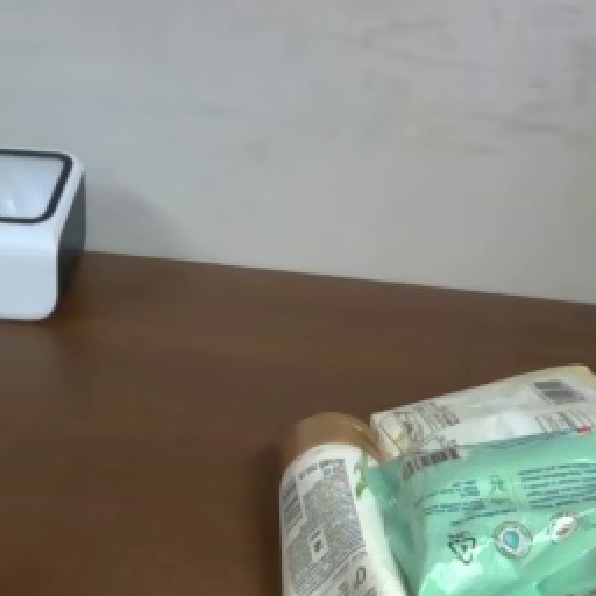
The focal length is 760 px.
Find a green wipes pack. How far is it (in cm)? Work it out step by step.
Location: (543, 518)
Endpoints: (560, 433), (584, 592)
Apparent span = √((584 - 560)² + (592 - 433)²) = 161 px
Real span ≈ 5.9 cm
Distance from the camera = focal length × real span / apparent span = 760 × 5.9 / 161 = 27.9 cm
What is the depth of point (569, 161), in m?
0.565
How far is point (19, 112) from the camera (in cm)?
60.8
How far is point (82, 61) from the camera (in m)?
0.581
